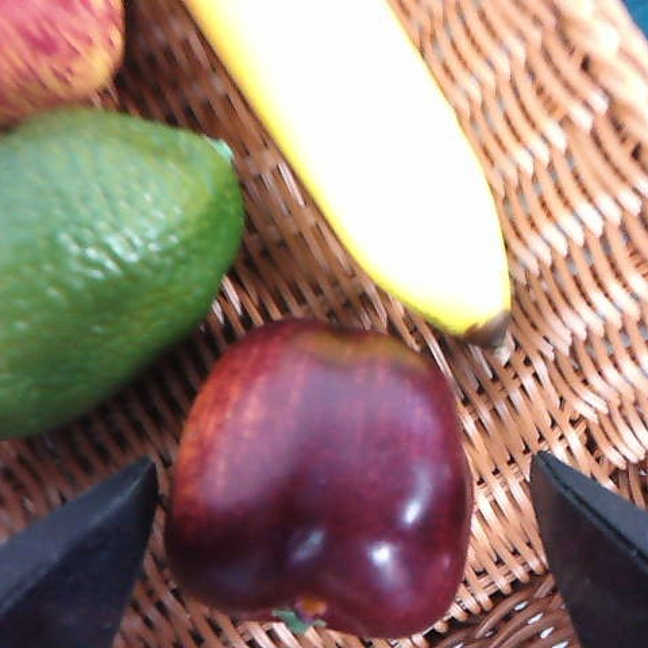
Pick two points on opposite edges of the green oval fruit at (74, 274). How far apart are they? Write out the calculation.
Physical size ≈ 6.4 cm
Edges: (74, 110), (74, 419)
Size in pixels = 419 - 110 = 309 px
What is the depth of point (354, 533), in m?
0.107
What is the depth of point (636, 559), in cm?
8.4
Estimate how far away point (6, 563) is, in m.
0.083
